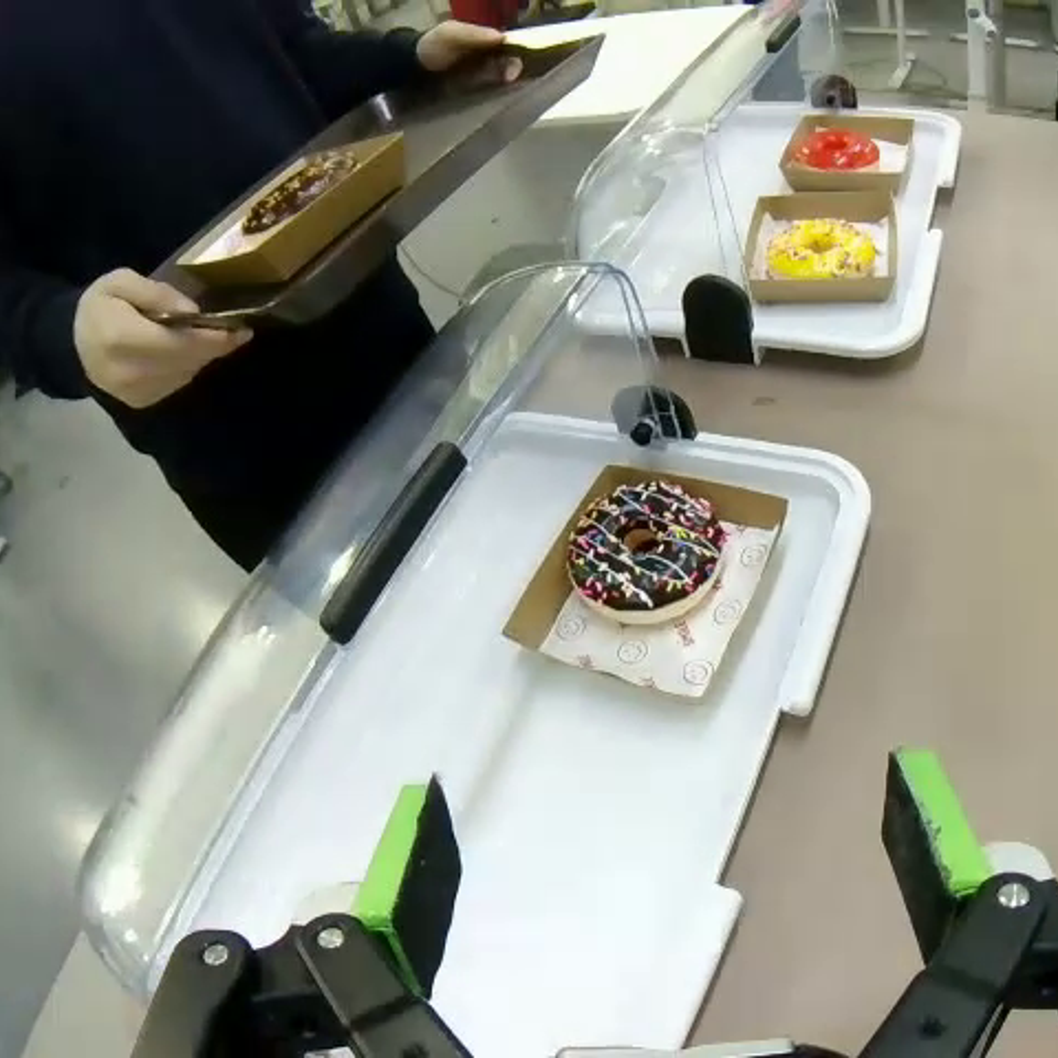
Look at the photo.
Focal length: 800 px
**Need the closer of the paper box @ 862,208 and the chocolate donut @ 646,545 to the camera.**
The chocolate donut

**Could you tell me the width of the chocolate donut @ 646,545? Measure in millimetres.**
93 millimetres

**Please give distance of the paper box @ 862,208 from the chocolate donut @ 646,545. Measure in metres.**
0.430 metres

